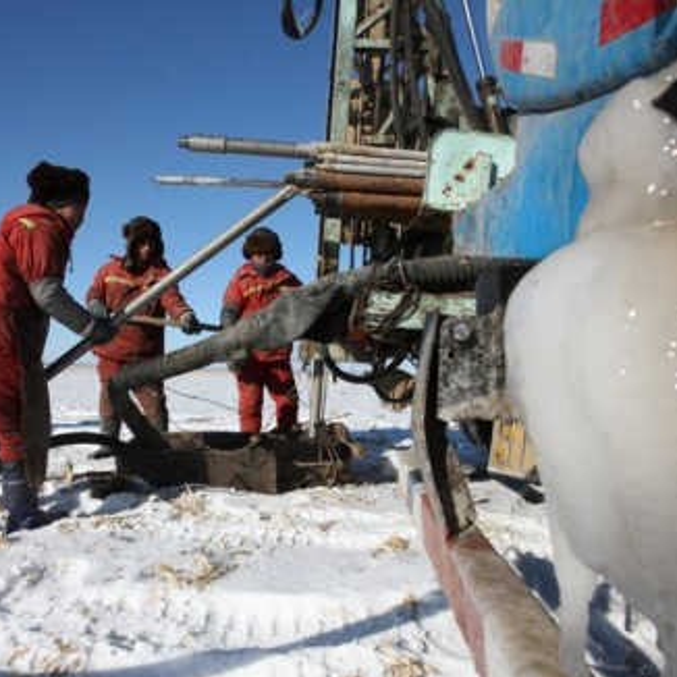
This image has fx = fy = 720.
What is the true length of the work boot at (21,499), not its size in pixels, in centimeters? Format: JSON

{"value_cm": 31}

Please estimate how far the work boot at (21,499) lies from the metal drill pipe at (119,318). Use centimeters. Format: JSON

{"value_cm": 117}

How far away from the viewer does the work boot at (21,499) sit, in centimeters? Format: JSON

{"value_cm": 316}

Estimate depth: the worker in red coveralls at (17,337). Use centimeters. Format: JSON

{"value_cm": 332}

